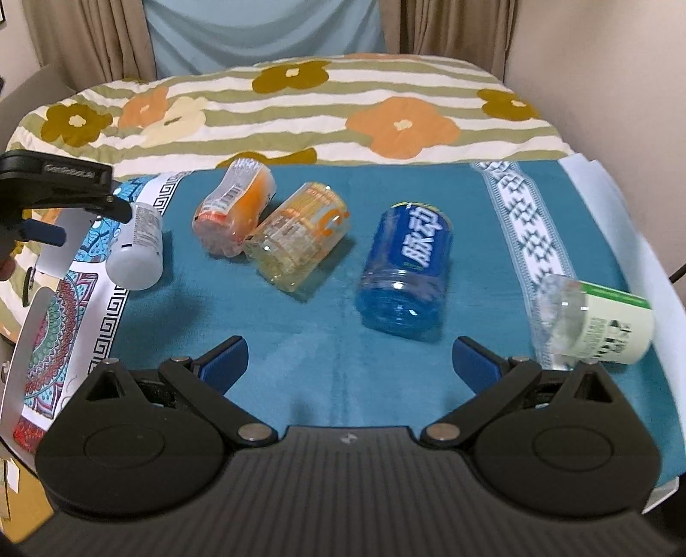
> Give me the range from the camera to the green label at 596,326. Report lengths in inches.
7in
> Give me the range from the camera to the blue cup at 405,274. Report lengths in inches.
8in
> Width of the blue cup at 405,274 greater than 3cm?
Yes
